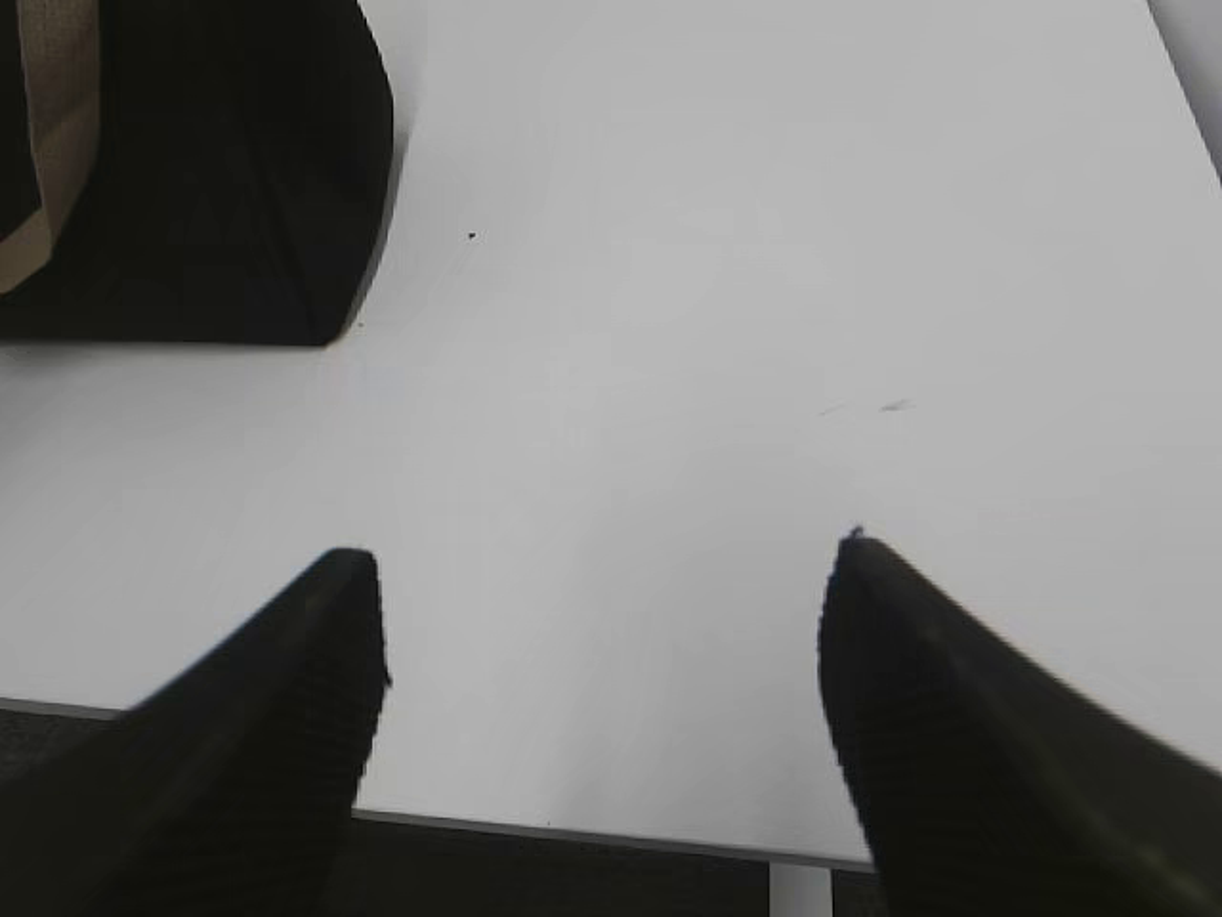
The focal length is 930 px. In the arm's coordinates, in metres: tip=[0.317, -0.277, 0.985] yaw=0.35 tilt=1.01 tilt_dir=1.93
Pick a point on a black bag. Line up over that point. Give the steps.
Black bag: pixel (210, 174)
Where the gripper would land: (608, 878)
Error right in the image ≈ -0.151 m
Error up in the image ≈ 0.238 m
Image right, in the arm's axes = (cos(yaw), sin(yaw)) = (cos(0.35), sin(0.35)) = (0.939, 0.343)
Image up, in the arm's axes = (-sin(yaw), cos(yaw)) = (-0.343, 0.939)
Move = error right × image right + error up × image up = -0.151 × (0.939, 0.343) + 0.238 × (-0.343, 0.939) = (-0.223, 0.172) m
Target = tip + move = (0.317, -0.277) + (-0.223, 0.172) = (0.094, -0.105) m
Distance to move = √((-0.223)² + 0.172²) = 0.282 m
Lined up before the move (within 0.02 m)? 0.282 ≥ 0.02, so no
